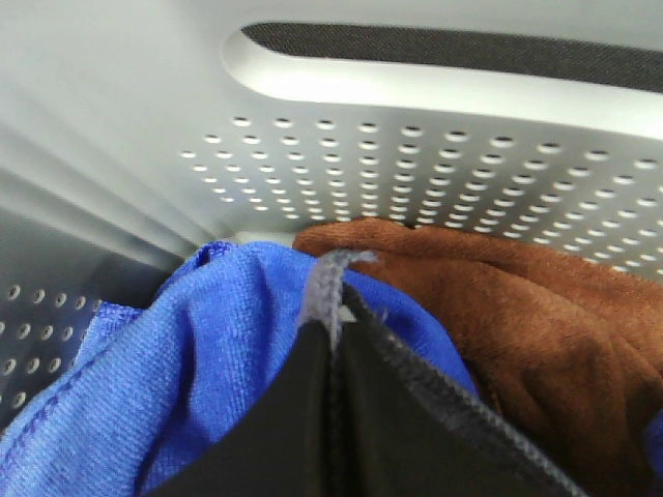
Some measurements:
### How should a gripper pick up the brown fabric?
Pinch a raised fold and lift gently

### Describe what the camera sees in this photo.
The camera is looking into a grey container that holds crumpled fabric. Blue and brown cloth lie inside, and a blurry dark grey piece of fabric is close to the camera.

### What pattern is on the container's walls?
Rows of small round holes

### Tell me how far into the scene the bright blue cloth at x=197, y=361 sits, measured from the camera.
Looks like 141 millimetres.

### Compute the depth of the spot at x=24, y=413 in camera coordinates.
Approximately 142 millimetres.

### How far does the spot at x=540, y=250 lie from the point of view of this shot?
183 millimetres, roughly.

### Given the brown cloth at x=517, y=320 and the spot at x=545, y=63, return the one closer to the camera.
I'd say the spot at x=545, y=63.

